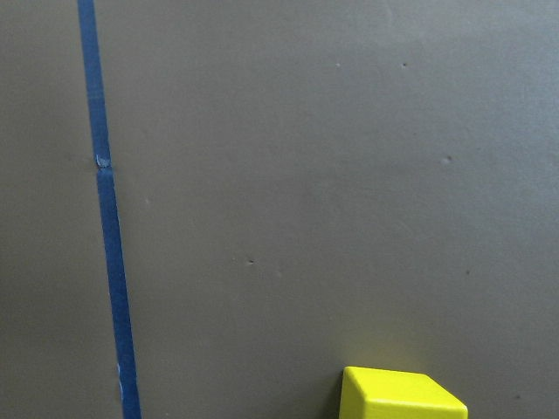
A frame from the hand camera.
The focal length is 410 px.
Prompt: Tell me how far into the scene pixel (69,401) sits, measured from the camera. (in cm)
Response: 23.0 centimetres

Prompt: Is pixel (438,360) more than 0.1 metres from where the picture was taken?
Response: Yes

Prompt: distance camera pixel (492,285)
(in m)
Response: 0.245 metres

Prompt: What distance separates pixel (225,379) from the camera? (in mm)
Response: 235 millimetres

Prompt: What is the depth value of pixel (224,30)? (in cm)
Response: 25.4 centimetres

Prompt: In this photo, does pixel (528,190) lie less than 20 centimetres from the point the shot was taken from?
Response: No

